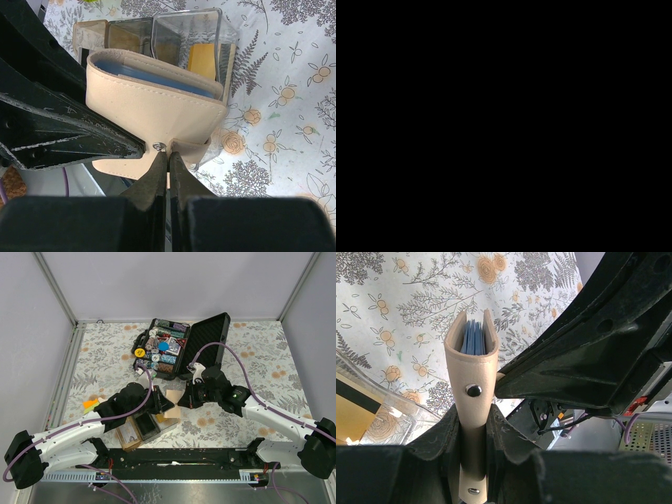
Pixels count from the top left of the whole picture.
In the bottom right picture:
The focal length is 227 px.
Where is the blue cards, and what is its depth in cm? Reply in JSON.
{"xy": [474, 338], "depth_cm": 11.1}
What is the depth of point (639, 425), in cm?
77.5
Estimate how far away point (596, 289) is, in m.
0.13
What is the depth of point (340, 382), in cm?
22.3
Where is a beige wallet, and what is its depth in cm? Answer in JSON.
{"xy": [471, 370], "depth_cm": 9.0}
